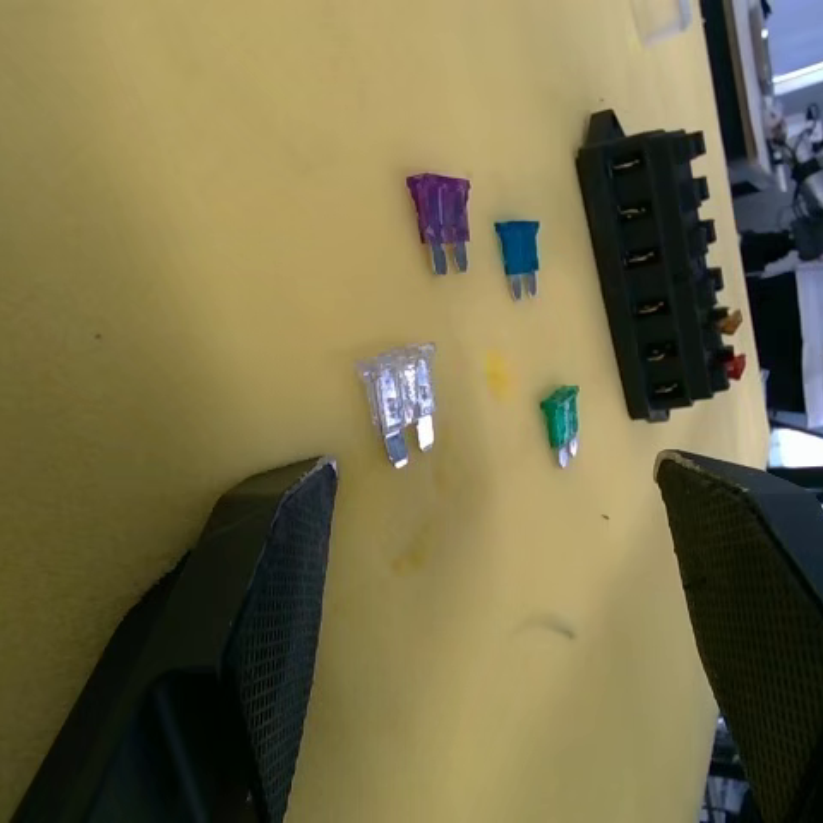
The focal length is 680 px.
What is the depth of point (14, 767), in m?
0.062
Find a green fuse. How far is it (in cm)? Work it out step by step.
Position in the image: (559, 407)
Edges: (558, 460), (560, 388)
Size in the image = √((560 − 558)² + (460 − 388)²) = 72 px
True size ≈ 1.9 cm
Depth = focal length × true size / size in the image = 680 × 1.9 / 72 = 17.9 cm
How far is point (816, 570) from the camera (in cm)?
6.2
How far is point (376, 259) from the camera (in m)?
0.120
